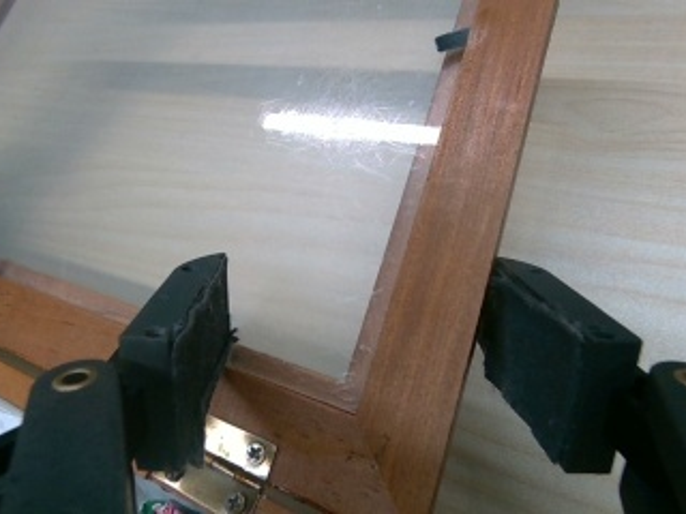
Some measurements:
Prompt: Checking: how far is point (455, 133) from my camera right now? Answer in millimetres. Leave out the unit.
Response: 94

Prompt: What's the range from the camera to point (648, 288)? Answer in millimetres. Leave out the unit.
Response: 139

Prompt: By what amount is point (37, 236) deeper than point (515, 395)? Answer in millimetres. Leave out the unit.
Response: 137

